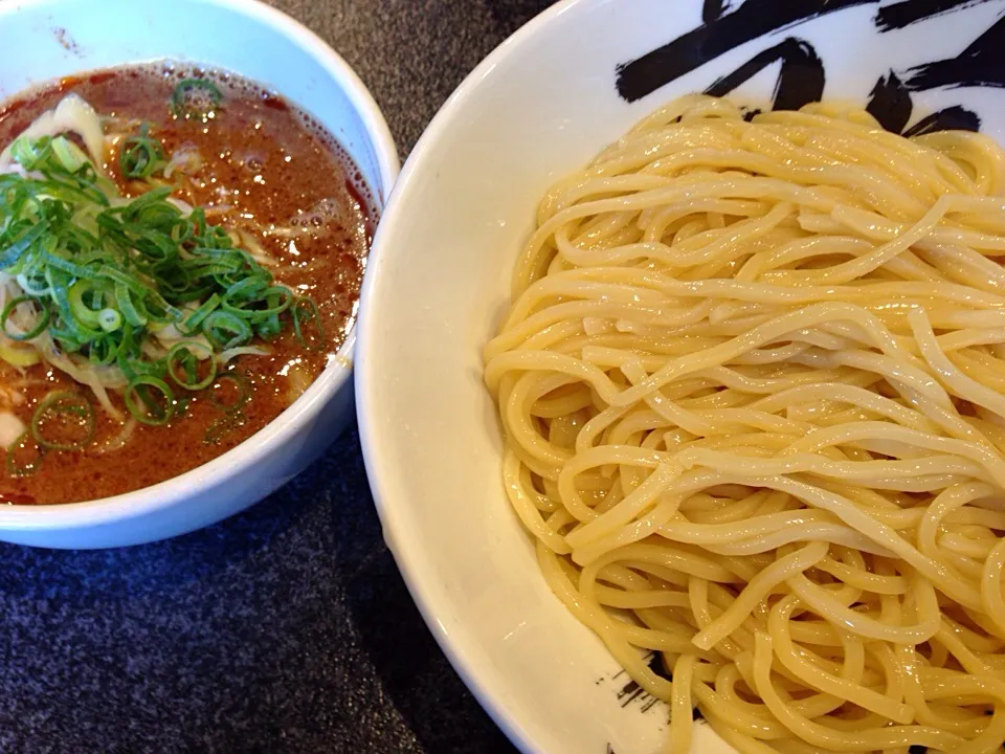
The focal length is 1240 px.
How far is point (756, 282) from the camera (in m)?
0.275
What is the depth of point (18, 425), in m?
0.294
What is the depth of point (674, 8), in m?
0.291
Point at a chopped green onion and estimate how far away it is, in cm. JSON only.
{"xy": [64, 420], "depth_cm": 29.4}
